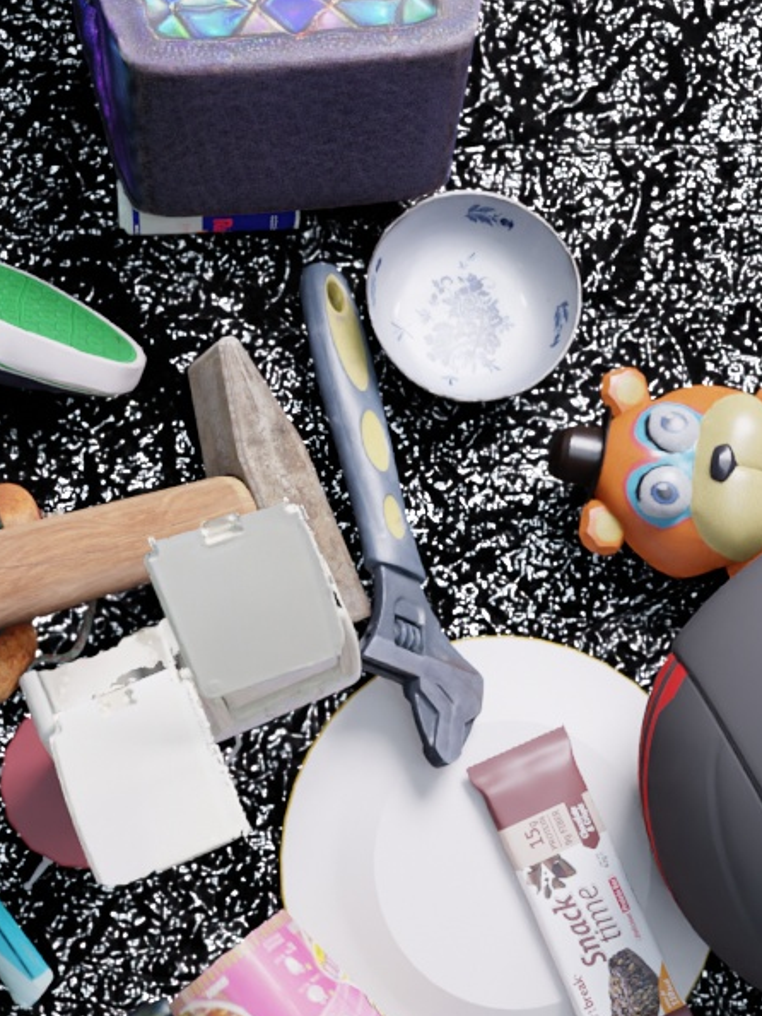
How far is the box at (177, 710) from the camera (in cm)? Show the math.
Endpoints: (313, 533), (23, 837)
Actual size ≈ 17.2 cm
Size in the image = sqrt((313 - 23)^2 + (837 - 533)^2) = 420 px
Focal length ≈ 1570 px
Depth = focal length * actual size / size in the image = 1570 * 17.2 / 420 = 64.3 cm
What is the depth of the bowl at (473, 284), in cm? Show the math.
Endpoints: (365, 296), (581, 296)
Actual size ≈ 11.5 cm
Size in the image = 581 - 365 = 216 px
Depth = focal length * actual size / size in the image = 1570 * 11.5 / 216 = 83.6 cm
